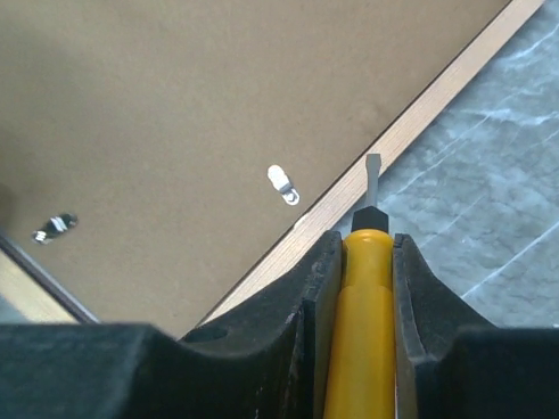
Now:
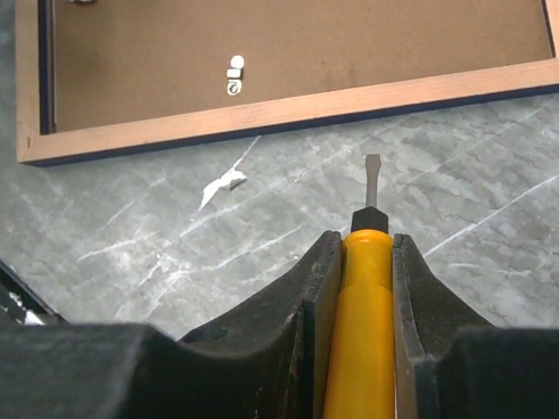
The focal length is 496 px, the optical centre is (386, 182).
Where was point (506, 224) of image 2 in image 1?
hidden
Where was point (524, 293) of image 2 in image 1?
hidden
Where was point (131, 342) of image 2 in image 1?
on the gripper
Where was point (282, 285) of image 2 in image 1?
on the gripper
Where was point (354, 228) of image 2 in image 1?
on the gripper
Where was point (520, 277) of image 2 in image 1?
hidden
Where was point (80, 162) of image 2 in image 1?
out of view
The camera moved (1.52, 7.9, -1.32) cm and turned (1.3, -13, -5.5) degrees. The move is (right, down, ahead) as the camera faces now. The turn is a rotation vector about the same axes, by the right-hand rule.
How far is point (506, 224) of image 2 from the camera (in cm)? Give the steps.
In image 1: hidden, so can't triangulate
Depth ≈ 28.6 cm
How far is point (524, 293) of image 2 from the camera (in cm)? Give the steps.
In image 1: hidden, so can't triangulate
Depth ≈ 28.0 cm
